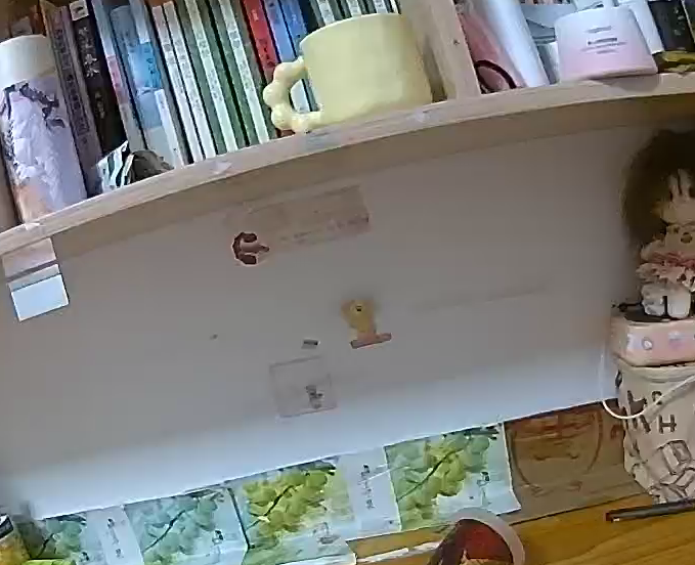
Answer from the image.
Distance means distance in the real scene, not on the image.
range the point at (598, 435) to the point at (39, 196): 72.1cm
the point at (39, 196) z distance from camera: 48.2cm
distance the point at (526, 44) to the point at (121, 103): 37.9cm
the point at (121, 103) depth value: 58.2cm
